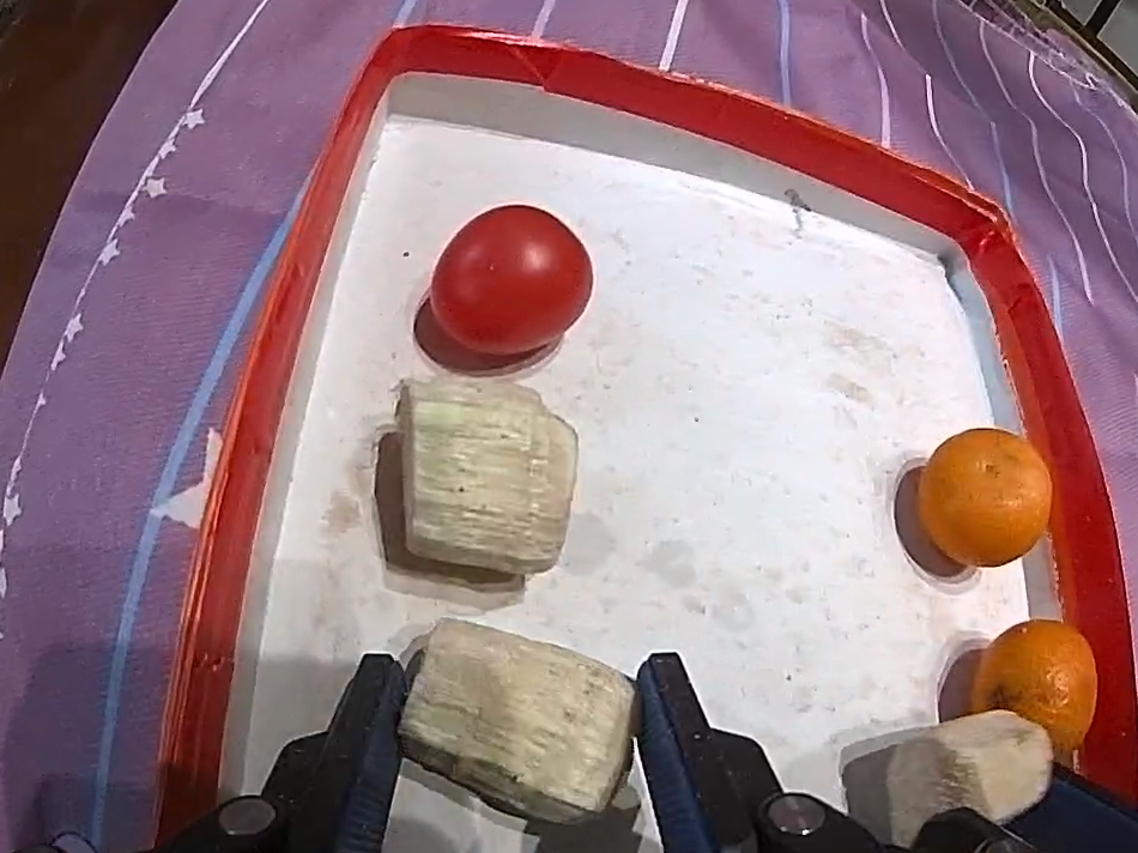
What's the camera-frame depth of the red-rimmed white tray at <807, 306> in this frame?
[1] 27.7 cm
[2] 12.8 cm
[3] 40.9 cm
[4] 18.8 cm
4

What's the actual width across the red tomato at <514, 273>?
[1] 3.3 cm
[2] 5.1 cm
1

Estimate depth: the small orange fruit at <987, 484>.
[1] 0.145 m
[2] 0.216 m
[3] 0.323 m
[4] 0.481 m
1

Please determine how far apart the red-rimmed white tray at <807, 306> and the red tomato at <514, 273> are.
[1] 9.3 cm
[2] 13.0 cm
1

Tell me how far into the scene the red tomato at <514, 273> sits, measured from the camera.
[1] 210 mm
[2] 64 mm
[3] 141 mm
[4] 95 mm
3

